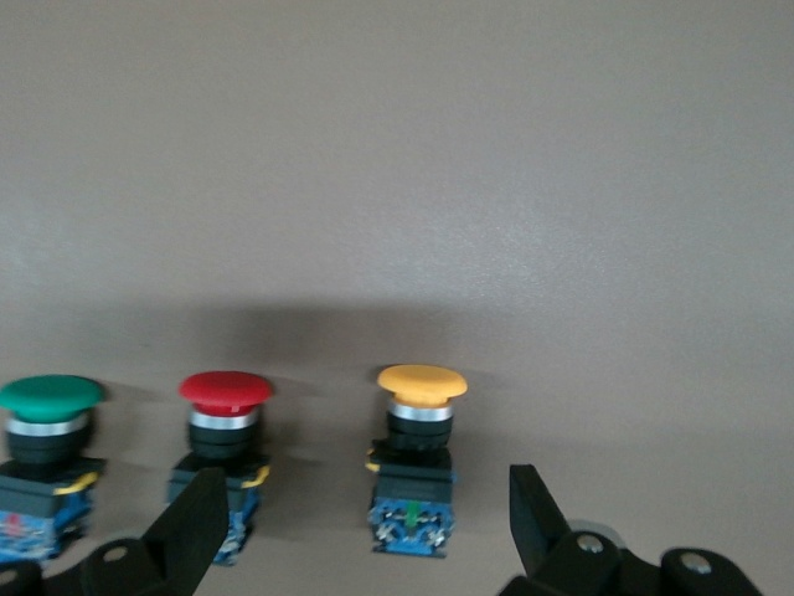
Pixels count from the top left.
Reading the scene left to right like a line of text, which comes first, the green-capped button located at (46,462) or the red-capped button located at (225,457)? Format: JSON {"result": "the green-capped button"}
If you rotated the image a half turn, which side of the red-capped button located at (225,457) would the yellow button located at (421,461) be on, left or right? Format: JSON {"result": "left"}
Put a dot at the midpoint of the green-capped button located at (46,462) and the yellow button located at (421,461): is the green-capped button located at (46,462) to the dot's right or left? Format: JSON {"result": "left"}
